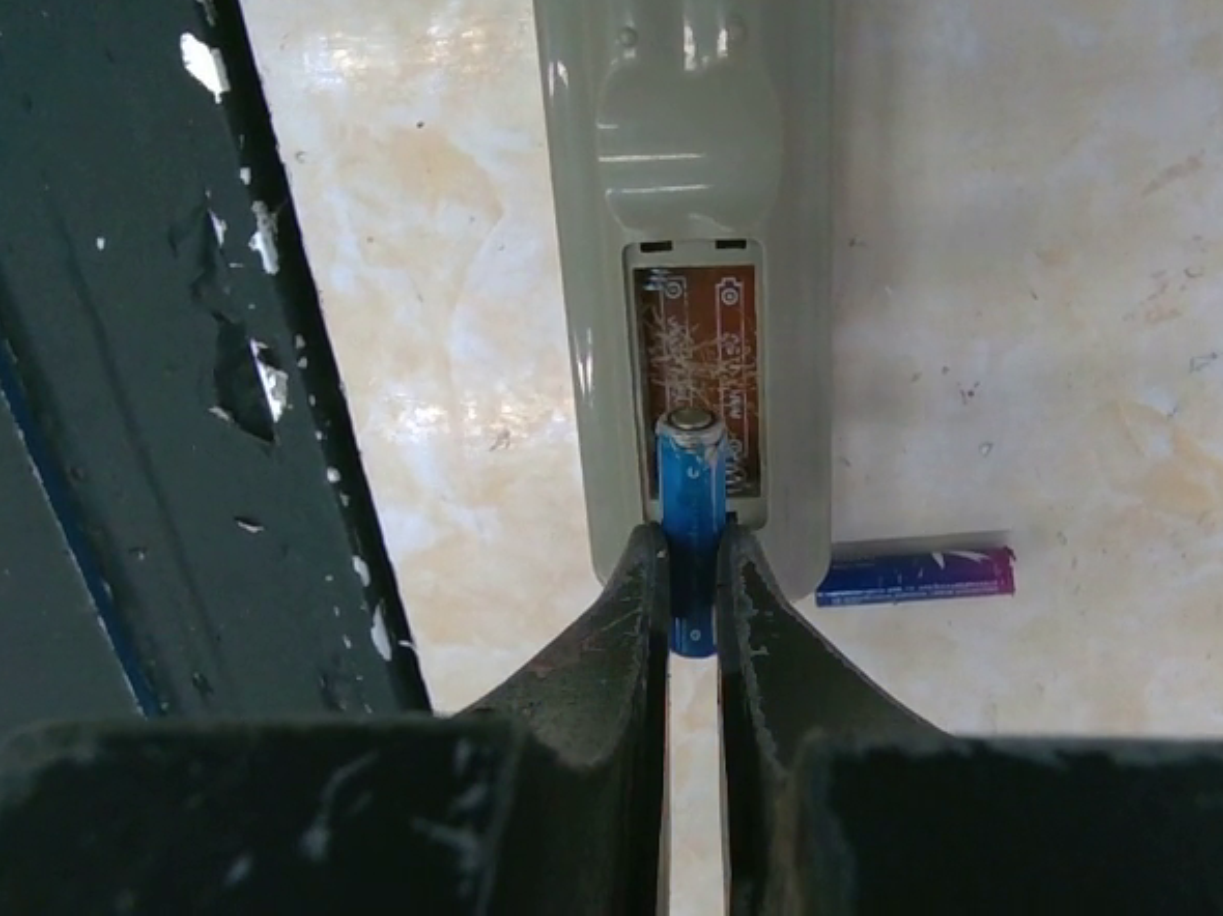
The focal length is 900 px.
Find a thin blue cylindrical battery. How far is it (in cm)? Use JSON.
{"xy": [687, 469], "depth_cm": 13.4}
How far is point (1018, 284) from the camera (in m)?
0.18
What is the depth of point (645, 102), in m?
0.14
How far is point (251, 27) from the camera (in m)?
0.16
